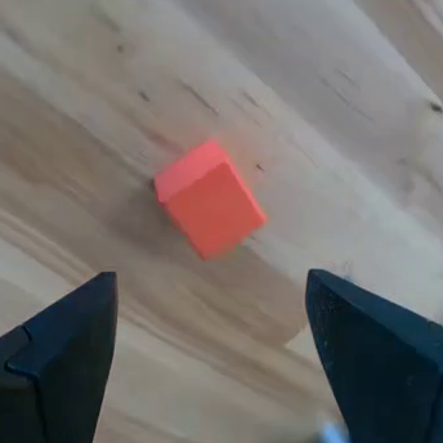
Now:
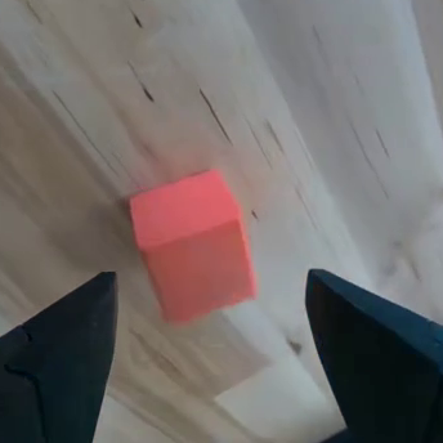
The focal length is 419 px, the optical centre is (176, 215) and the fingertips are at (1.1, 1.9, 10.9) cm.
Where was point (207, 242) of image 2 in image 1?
[211, 189]
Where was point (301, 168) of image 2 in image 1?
[285, 118]
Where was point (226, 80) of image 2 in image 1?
[197, 68]
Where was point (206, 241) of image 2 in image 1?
[209, 188]
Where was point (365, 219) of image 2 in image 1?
[360, 146]
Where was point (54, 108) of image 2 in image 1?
[83, 126]
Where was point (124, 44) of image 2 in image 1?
[116, 67]
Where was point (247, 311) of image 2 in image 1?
[275, 246]
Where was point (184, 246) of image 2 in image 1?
[192, 194]
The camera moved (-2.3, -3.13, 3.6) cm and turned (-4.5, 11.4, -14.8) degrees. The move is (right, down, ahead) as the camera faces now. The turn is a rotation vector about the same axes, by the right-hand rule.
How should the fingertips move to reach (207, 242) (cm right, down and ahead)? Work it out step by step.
Match in image 1: (211, 189)
Lens distortion: small
With the camera's turn undone = (211, 189) rotated by (4.5, -11.4, 14.8) degrees = (138, 155)
Disparity in y = 155 − 242 = -87 px
Pixels from centre = 155 − 215 = -60 px
Depth = (focal length × move down − pixels from centre × move ahead) ÷ disparity = (419 × (-3.13) − (-60) × 3.6) ÷ (-87) = (-1311.47 − (-216)) ÷ (-87) = -1095.47 ÷ (-87) = 12.6 cm
Right of the camera = (x − centre x) × depth ÷ focal length = (207 − 176) × 12.6 ÷ 419 = 0.9 cm
Down from the camera = (y − centre y) × depth ÷ focal length = (242 − 215) × 12.6 ÷ 419 = 0.8 cm
Offset = (right, down, depth) − fingertips = (0.9, 0.8, 12.6) − (1.1, 1.9, 10.9) = (-0.2, -1.1, 1.7) cm
Is that point where the fingertips would close? no
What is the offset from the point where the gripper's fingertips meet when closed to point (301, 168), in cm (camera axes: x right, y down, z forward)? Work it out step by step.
Match in image 1: (285, 118)
Lens distortion: small
With the camera's turn undone = (285, 118) rotated by (4.5, -11.4, 14.8) degrees = (226, 107)
Disparity in x = 226 − 301 = -75 px
Pixels from centre = 226 − 176 = 50 px
Depth = (focal length × move right − pixels from centre × move ahead) ÷ disparity = (419 × (-2.3) − 50 × 3.6) ÷ (-75) = (-963.7 − 180) ÷ (-75) = -1143.7 ÷ (-75) = 15.2 cm
Right of the camera = (x − centre x) × depth ÷ focal length = (301 − 176) × 15.2 ÷ 419 = 4.5 cm
Down from the camera = (y − centre y) × depth ÷ focal length = (168 − 215) × 15.2 ÷ 419 = -1.7 cm
Offset = (right, down, depth) − fingertips = (4.5, -1.7, 15.2) − (1.1, 1.9, 10.9) = (3.4, -3.6, 4.3) cm
Is that point where the fingertips would close? no
